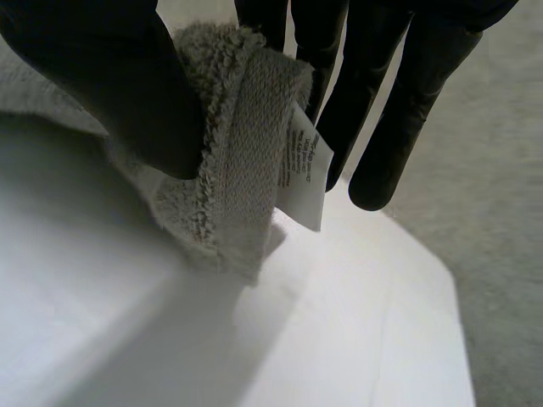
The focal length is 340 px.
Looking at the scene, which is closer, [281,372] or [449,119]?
[281,372]

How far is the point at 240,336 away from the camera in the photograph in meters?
0.259

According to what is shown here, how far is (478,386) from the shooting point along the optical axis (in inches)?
27.72

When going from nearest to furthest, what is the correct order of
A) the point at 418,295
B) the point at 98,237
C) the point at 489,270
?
the point at 98,237, the point at 418,295, the point at 489,270

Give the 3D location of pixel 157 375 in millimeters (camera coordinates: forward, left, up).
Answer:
(205, 69, -108)

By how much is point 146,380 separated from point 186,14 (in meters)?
0.712

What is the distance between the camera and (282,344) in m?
0.275

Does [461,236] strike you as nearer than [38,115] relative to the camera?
No

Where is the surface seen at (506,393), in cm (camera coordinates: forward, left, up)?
(68.2, -49.0, -39.6)

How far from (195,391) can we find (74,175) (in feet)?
0.657

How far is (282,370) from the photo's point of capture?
25.7 cm

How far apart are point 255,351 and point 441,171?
1.628 feet

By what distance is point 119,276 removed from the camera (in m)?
0.239

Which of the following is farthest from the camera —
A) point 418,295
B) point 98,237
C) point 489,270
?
point 489,270

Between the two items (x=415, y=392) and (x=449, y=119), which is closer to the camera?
(x=415, y=392)

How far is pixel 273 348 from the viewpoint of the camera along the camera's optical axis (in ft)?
0.881

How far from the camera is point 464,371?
1.299ft

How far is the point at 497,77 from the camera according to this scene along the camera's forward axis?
522mm

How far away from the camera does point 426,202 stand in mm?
623

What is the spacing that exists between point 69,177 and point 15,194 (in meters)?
0.044

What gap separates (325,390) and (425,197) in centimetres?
46.1

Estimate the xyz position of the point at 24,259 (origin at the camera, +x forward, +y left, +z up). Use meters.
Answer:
(0.212, 0.157, -0.037)

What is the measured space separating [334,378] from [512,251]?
49.3cm
